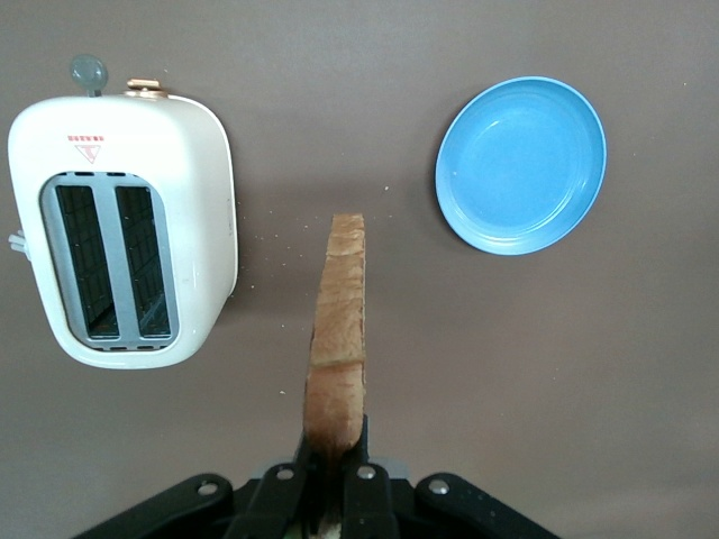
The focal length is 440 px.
Along the camera's viewing axis, the spot at pixel x=531, y=475 is 69.8 centimeters out.
The distance between the lens and the spot at pixel x=318, y=472 is 12.9 centimeters.
From the lens, the spot at pixel x=185, y=281 is about 34.7 centimeters away.
The spot at pixel x=174, y=422 appears at a camera distance of 58.8 centimeters.
The camera sees the spot at pixel x=243, y=201 at a depth of 49.2 centimeters.
Between the spot at pixel x=489, y=28 and the spot at pixel x=428, y=328, the lens is nearest to the spot at pixel x=489, y=28.
Measured point to point, the spot at pixel x=318, y=472 and the spot at pixel x=174, y=422 are 53.8 centimeters apart.
As the crow flies, the spot at pixel x=428, y=328 to the spot at pixel x=243, y=201 is 28.4 centimeters.
